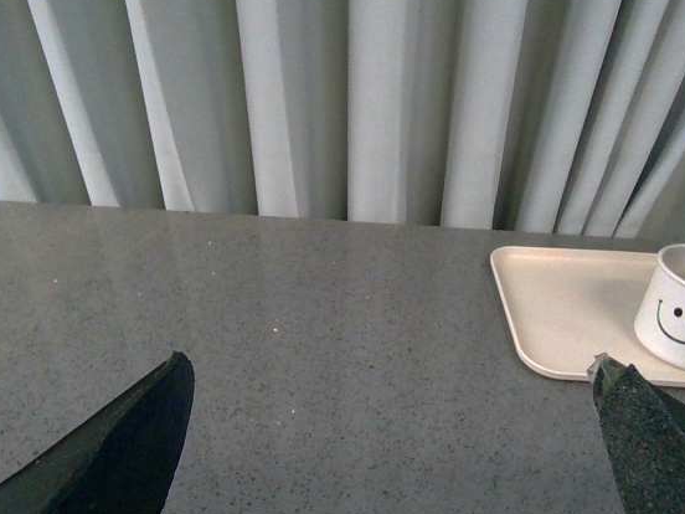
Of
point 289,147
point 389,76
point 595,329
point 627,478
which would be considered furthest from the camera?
point 289,147

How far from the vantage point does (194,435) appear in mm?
377

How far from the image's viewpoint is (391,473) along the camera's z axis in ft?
1.145

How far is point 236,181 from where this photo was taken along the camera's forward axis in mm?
737

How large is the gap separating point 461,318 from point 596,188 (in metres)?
0.278

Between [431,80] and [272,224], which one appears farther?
[272,224]

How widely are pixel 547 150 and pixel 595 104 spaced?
7.1 cm

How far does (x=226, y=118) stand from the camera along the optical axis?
0.681 m

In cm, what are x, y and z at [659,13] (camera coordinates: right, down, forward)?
(32.3, -24.8, 50.3)

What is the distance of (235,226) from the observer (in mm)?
702

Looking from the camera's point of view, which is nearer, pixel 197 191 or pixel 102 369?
pixel 102 369

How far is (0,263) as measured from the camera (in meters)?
0.608

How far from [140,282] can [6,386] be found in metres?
0.180

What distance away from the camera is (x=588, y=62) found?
21.17 inches

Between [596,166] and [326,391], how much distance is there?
0.439 metres

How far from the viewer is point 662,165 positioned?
1.968ft

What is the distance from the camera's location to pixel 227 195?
0.753 m

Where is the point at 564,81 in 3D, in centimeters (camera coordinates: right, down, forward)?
(25.1, -19.9, 56.0)

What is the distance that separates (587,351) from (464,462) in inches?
7.43

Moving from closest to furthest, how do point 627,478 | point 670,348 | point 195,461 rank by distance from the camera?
point 627,478 → point 195,461 → point 670,348

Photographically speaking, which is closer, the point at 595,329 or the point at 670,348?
the point at 670,348

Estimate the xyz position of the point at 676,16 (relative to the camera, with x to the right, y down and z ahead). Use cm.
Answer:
(34.5, -24.7, 51.0)

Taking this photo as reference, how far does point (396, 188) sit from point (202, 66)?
0.970 feet
